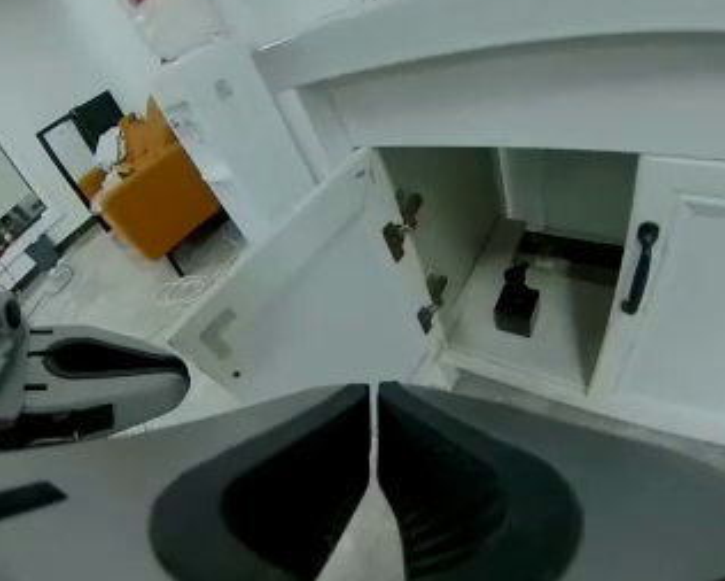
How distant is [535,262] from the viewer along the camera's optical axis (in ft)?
2.62

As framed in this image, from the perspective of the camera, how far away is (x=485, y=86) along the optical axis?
224mm

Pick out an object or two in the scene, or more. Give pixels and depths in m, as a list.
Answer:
- black handle (638, 269): 0.259 m

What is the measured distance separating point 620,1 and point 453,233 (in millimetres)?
510

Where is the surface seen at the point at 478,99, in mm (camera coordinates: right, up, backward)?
(92, 147, -237)

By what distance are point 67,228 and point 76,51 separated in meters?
1.84

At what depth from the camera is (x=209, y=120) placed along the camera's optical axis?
3.145 ft

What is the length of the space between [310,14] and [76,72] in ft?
11.29

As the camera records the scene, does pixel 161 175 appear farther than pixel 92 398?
Yes

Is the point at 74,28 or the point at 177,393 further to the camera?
the point at 74,28

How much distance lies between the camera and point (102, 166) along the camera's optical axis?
7.704 feet

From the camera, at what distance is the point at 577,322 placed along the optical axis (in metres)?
0.61

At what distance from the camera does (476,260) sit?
0.77 metres

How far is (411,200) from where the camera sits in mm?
471

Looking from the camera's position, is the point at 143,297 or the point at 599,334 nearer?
the point at 599,334

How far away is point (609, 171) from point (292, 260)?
28.54 inches

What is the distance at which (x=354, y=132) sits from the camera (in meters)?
0.35

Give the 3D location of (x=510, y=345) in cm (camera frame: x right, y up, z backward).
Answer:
(28.2, -11.2, -64.6)
